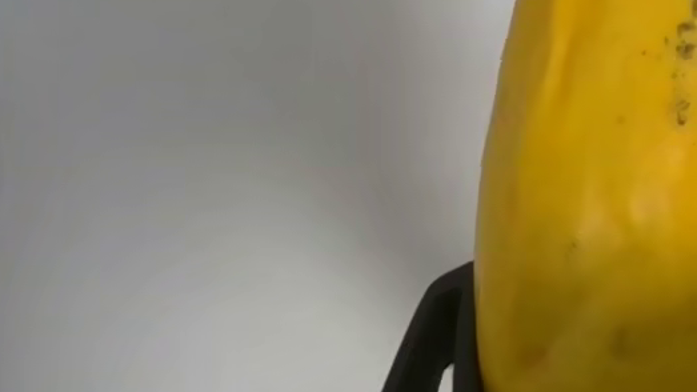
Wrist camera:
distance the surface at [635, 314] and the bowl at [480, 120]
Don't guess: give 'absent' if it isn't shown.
absent
Check whether the camera can see a banana. (yes/no)
yes
Give me the depth of the surface at [424, 94].
The distance between the camera and the surface at [424, 94] comes out to 26.2 cm.
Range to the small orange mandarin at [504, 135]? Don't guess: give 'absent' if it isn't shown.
absent
